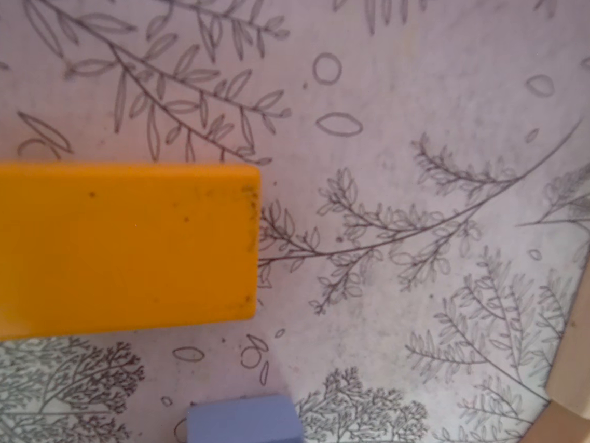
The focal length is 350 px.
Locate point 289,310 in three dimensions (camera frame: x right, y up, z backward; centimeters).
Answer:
(-0.2, -2.1, -8.6)

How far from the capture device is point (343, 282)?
90mm

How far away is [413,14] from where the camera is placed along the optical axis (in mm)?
81

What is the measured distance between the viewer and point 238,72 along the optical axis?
0.071 metres

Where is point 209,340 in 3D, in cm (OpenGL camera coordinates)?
(-2.1, -2.7, -8.0)

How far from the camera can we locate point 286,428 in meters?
0.080

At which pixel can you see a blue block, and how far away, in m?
(243, 441), 0.075 m

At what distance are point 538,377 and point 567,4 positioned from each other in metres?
0.101

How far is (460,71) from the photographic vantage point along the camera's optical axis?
8.8 cm

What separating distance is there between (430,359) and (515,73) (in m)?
0.072

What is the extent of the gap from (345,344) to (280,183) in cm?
4.5

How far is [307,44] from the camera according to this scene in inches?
2.94

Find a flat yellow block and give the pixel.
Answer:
(6, 252)

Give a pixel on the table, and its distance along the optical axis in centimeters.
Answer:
(437, 74), 8.6 centimeters

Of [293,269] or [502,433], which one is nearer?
[293,269]

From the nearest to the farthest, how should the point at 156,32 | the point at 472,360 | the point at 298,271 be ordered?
the point at 156,32 < the point at 298,271 < the point at 472,360

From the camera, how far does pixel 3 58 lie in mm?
56

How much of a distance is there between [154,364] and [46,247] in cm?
3.6

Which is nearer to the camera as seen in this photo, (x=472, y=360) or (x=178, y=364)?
(x=178, y=364)

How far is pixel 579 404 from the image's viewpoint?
4.48 inches
